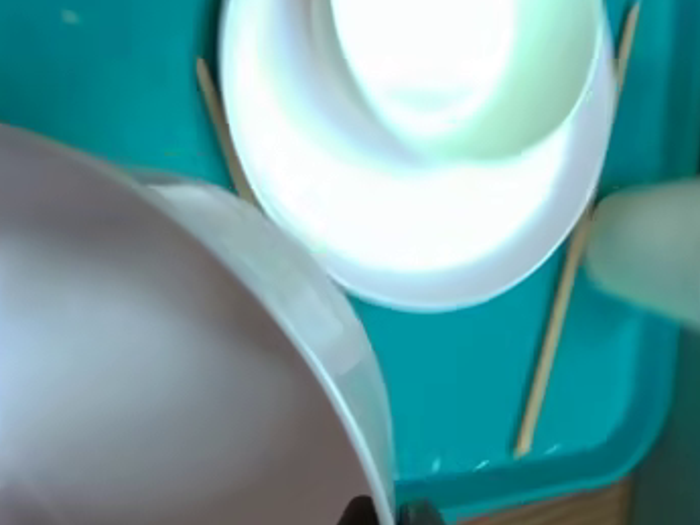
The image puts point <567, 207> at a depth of 310 mm.
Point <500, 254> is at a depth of 306 mm.
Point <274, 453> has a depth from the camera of 134 mm.
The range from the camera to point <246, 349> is 132 mm.
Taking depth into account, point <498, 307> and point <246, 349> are 211 mm apart.
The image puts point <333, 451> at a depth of 127 mm.
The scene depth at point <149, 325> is 134 mm.
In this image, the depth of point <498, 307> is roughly 321 mm.
